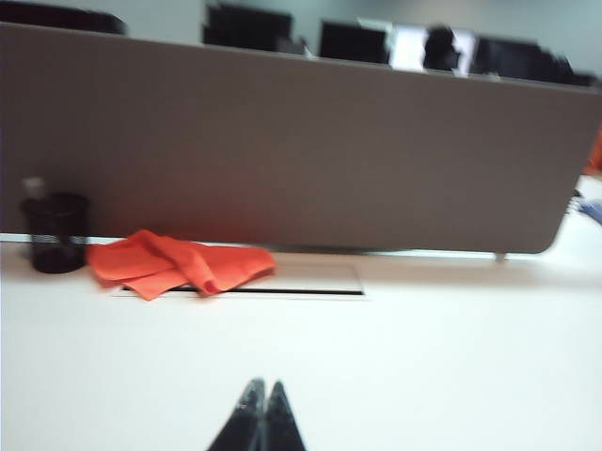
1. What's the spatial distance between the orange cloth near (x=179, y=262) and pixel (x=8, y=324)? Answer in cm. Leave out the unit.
24.0
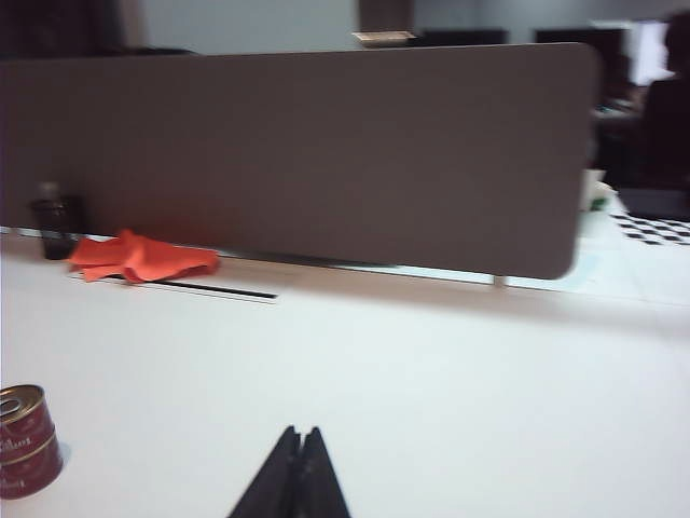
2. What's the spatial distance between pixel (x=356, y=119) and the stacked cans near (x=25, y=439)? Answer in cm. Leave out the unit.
56.2
